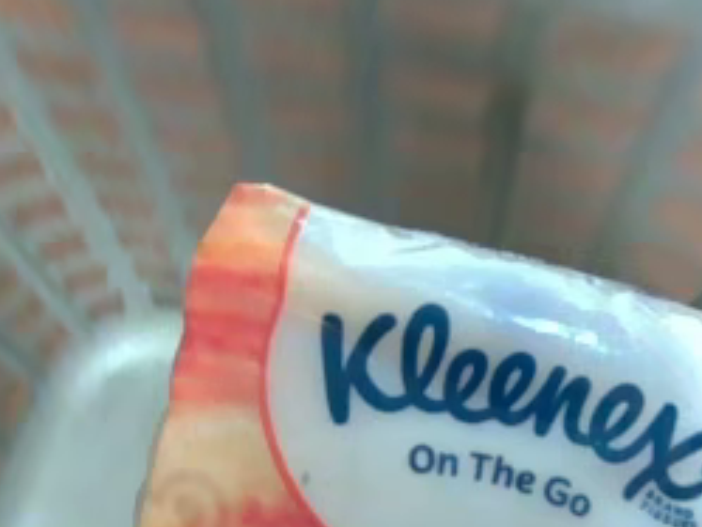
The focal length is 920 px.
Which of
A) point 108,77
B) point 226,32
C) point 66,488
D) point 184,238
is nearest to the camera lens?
point 226,32

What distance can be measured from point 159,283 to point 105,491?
3.31 inches

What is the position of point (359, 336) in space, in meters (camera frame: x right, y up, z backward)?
(0.001, -0.006, -0.069)

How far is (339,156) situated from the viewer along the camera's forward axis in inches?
9.72

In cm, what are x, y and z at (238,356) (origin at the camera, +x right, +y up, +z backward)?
(-0.9, -0.7, -7.0)

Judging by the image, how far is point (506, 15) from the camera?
0.184 metres

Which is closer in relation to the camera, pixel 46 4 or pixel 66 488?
pixel 46 4

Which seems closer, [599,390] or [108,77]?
[599,390]

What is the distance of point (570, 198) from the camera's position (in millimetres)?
231

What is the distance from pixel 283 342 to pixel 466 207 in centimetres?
18.3

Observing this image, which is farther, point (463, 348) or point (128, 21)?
point (128, 21)

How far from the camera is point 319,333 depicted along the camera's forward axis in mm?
69

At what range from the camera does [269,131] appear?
247mm

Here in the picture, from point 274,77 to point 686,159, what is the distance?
99 mm

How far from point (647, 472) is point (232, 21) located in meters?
0.169

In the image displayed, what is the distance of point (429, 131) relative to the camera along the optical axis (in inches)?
8.87

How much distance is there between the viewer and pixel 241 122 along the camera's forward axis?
0.248 metres

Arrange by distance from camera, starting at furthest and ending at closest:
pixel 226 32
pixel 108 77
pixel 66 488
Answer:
pixel 66 488
pixel 108 77
pixel 226 32

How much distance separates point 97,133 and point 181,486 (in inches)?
8.78

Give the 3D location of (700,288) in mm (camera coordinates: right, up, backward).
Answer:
(89, -7, -230)

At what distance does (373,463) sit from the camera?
68 millimetres

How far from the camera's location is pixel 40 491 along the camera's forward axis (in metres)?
0.357
